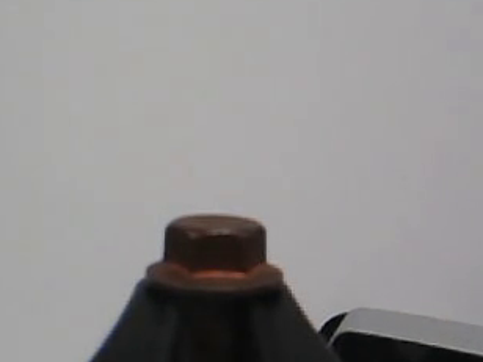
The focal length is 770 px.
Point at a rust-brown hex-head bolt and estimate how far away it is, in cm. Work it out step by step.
Location: (203, 242)
Endpoints: (165, 243), (265, 243)
Apparent span = 265 − 165 = 100 px
Actual span ≈ 1.5 cm
Depth = focal length × actual span / apparent span = 770 × 1.5 / 100 = 11.6 cm
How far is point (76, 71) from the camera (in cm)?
66.7
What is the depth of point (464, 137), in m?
0.65
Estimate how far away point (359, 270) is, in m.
0.67
